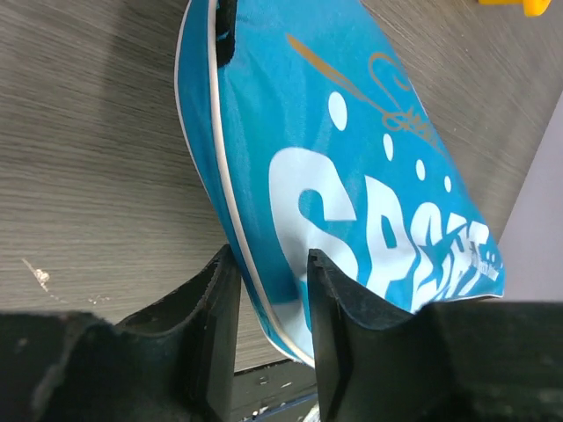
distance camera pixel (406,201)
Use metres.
0.266 metres, roughly.

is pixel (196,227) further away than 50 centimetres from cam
no

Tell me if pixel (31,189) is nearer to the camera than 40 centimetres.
yes

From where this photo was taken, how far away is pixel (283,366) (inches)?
14.0 inches.

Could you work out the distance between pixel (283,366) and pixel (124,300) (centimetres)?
I get 19.7 centimetres.

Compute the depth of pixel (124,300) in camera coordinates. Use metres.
0.220 metres, roughly.

